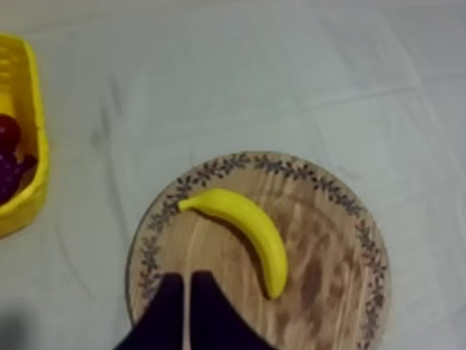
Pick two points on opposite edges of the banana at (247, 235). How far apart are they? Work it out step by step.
Physical size ≈ 14.4 cm
Endpoints: (202, 191), (287, 274)
Size in pixels = √((287 - 202)² + (274 - 191)²) = 119 px
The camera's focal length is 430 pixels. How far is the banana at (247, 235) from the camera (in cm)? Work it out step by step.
Distance from the camera = focal length × physical size / size in pixels = 430 × 14.4 / 119 = 52.0 cm
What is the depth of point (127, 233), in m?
0.508
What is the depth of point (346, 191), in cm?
54.0
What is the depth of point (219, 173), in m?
0.545
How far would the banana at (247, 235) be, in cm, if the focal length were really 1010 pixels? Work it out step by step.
Distance from the camera = focal length × physical size / size in pixels = 1010 × 14.4 / 119 = 122.2 cm
